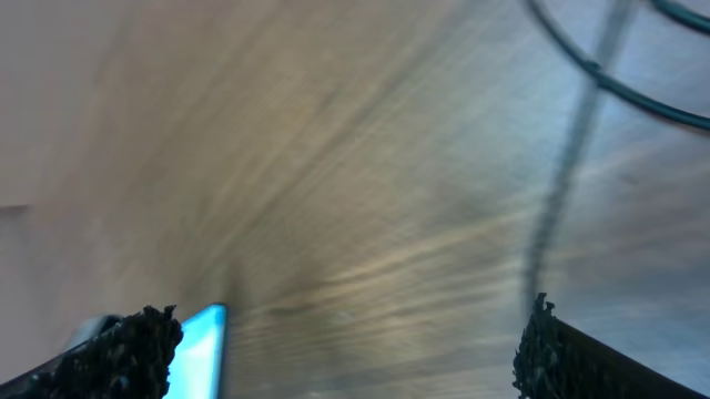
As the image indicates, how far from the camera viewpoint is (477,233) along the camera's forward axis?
208mm

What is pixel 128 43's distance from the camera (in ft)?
1.42

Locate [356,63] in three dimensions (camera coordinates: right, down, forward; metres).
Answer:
(0.003, -0.092, 0.246)

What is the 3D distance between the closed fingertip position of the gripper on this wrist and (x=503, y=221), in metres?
0.14

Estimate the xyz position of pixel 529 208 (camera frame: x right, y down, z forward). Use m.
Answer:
(0.095, 0.006, 0.191)

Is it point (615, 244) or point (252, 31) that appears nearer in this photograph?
point (615, 244)

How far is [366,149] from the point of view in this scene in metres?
0.25

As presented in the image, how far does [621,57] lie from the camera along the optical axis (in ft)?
0.53

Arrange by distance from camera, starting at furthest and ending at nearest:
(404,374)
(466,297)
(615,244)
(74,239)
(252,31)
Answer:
(74,239), (252,31), (404,374), (466,297), (615,244)

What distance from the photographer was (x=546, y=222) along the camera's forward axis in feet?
0.61

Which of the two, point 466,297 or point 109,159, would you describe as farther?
point 109,159

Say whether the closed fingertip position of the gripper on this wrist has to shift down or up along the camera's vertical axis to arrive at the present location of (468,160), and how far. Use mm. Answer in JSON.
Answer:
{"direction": "up", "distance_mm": 57}

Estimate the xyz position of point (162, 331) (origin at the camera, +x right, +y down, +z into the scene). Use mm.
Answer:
(-48, 34, 90)

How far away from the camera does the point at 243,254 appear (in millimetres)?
336

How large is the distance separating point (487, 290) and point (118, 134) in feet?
1.59

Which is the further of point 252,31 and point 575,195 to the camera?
point 252,31

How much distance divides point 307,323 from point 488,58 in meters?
0.23

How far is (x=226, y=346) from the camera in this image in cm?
36.6

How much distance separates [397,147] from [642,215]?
13.1cm

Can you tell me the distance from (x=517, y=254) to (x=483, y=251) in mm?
19

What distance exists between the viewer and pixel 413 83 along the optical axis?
0.22m

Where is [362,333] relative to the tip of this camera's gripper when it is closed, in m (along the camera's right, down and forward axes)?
(0.008, 0.064, 0.169)

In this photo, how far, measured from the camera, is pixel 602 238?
0.17m

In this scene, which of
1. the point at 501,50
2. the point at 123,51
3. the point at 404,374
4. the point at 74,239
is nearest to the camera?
the point at 501,50

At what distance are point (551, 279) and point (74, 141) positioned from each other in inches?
26.42

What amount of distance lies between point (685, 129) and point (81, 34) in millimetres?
568

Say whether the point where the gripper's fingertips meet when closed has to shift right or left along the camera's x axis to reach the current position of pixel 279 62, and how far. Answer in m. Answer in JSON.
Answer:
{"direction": "left", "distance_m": 0.058}
